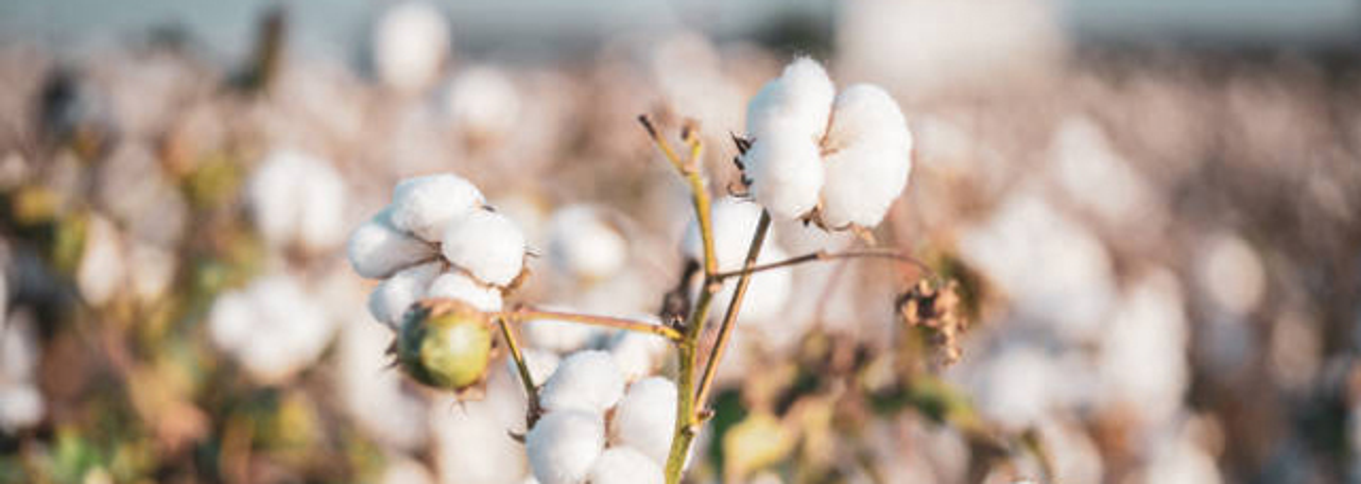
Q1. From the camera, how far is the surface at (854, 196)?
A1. 56.4 centimetres

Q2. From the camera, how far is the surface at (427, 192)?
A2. 59.0 centimetres

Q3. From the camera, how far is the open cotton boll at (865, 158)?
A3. 56.2 centimetres

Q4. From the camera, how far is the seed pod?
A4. 53.6 centimetres

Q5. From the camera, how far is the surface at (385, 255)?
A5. 59.4 centimetres

